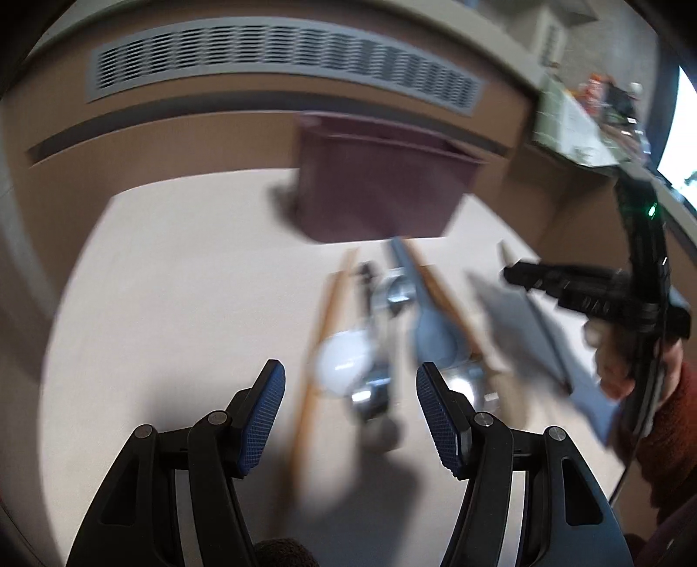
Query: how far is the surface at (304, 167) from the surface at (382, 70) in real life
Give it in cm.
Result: 22.1 centimeters
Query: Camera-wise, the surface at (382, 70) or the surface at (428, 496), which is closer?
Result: the surface at (428, 496)
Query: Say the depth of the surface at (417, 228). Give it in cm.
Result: 27.7 centimeters
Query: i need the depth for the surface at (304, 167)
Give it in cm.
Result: 21.1 centimeters
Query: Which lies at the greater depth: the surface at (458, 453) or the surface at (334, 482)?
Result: the surface at (334, 482)
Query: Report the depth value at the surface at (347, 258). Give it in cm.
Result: 23.9 centimeters
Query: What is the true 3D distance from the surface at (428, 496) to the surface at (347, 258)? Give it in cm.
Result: 19.6 centimeters
